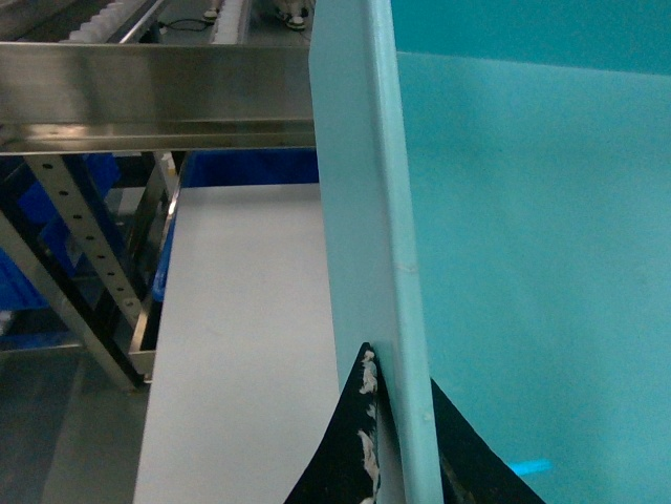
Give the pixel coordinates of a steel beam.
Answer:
[157, 101]

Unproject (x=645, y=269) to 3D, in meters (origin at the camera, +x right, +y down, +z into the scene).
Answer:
(0.145, 0.004, 0.204)

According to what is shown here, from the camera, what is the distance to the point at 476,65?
0.647 feet

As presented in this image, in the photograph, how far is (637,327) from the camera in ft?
0.639

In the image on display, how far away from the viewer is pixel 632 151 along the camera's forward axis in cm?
21.9

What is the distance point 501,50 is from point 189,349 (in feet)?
1.141

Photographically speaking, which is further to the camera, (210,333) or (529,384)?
(210,333)

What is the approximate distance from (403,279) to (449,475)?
29mm

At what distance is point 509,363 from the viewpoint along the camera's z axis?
6.86 inches

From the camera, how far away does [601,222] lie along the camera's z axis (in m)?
0.205

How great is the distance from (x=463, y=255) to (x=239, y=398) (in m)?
0.260

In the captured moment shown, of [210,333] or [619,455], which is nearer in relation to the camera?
[619,455]

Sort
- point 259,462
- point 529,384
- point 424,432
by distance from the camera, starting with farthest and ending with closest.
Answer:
1. point 259,462
2. point 529,384
3. point 424,432

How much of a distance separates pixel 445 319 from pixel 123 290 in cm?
81.8

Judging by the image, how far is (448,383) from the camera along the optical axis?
164 mm

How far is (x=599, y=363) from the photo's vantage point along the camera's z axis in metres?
0.185

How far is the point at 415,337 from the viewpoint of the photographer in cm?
6.7

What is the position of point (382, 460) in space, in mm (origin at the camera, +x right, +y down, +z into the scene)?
(7, 38, 81)
